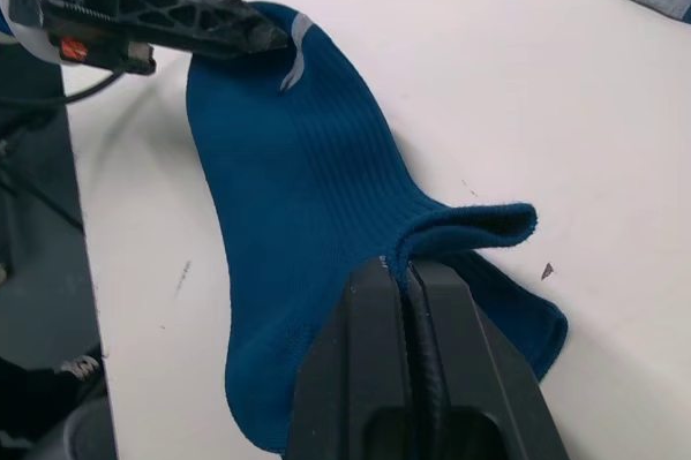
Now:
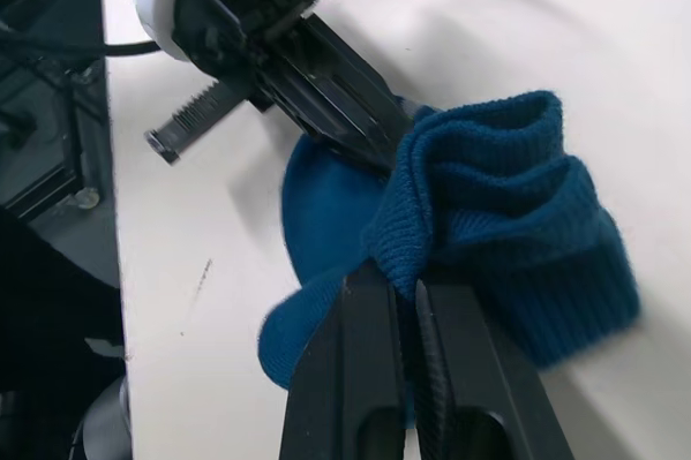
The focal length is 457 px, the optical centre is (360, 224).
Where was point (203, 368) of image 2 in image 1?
[186, 355]
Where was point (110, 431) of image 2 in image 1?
out of view
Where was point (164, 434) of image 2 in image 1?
[147, 420]
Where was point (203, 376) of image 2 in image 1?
[187, 362]
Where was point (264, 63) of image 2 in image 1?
moved
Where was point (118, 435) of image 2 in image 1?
out of view
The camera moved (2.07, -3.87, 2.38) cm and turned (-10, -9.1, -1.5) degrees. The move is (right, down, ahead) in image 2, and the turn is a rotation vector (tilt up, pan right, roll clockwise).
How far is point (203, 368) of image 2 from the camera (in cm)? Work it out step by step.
In image 1: (186, 355)
Lens distortion: small
With the camera's turn undone = (186, 355) rotated by (10, 9.1, 1.5) degrees = (267, 265)
Shift in y = 265 - 368 = -103 px
Pixels from centre = 265 - 224 = 41 px
Depth = (focal length * move down - pixels from centre * move ahead) / shift = (457 * (-3.87) - 41 * 2.38) / (-103) = (-1768.59 - 97.58) / (-103) = -1866.17 / (-103) = 18.1 cm
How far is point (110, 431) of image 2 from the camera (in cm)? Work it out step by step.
In image 1: out of view, so can't triangulate
Depth ≈ 28.1 cm
